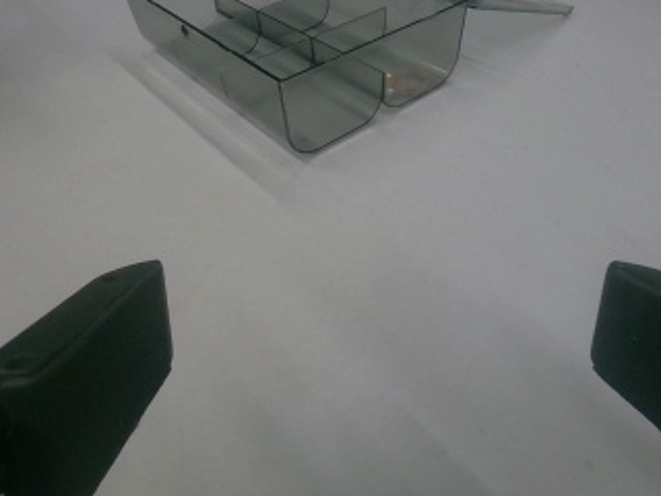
Prompt: Would you say the spot at pixel (459, 94) lies more than 0.19 m from where the camera is?
Response: yes

Prompt: What's the z-distance of the spot at pixel (209, 360) from the camera? (Unit: metres)
Response: approximately 0.155 m

Prompt: What's the camera's distance to the spot at pixel (34, 207)? (Unit: metres)
Response: approximately 0.214 m

Prompt: The spot at pixel (364, 251) and the spot at pixel (587, 141): which of them is farther from the lens?
Response: the spot at pixel (587, 141)

Prompt: Give me the range from the camera to the spot at pixel (626, 275). (Unit: metres)
Response: approximately 0.082 m

